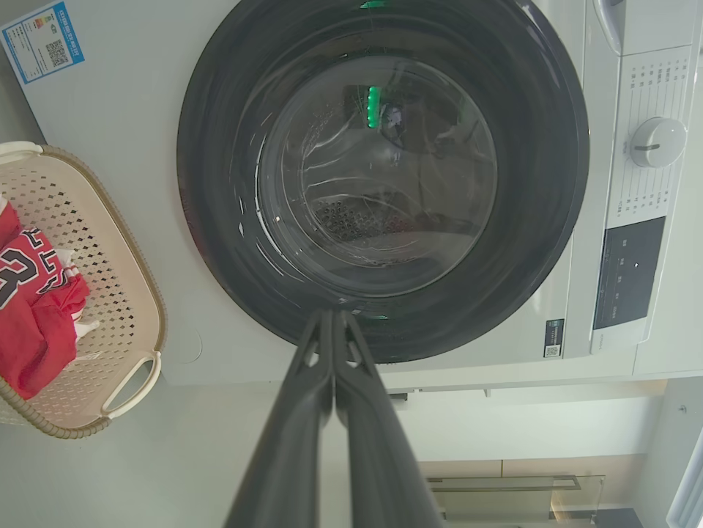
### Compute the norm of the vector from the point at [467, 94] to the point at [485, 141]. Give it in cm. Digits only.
5.8

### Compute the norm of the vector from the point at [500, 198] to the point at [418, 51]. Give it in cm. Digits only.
18.5

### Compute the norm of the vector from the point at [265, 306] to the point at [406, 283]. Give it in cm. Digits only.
19.7

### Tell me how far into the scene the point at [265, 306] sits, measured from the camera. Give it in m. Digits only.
0.480

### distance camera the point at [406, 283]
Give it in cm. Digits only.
49.9

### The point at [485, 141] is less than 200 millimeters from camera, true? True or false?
false

